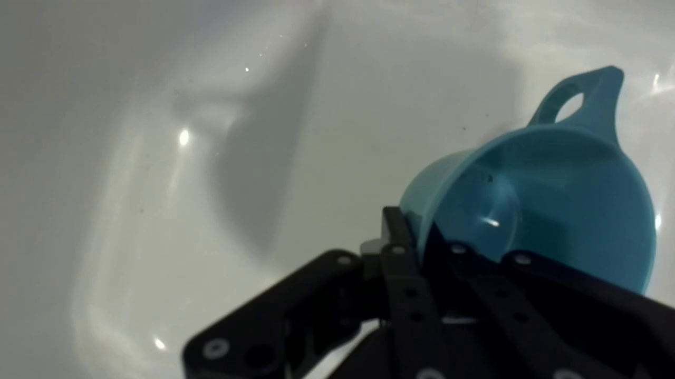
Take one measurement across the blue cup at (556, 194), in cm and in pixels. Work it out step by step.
Actual size ≈ 9.6 cm
Edge pixels: (410, 227), (641, 176)
Apparent size = √((641 - 410)² + (227 - 176)²) = 237 px
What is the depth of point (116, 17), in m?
0.24
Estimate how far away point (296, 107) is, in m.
0.26
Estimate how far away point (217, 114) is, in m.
0.26
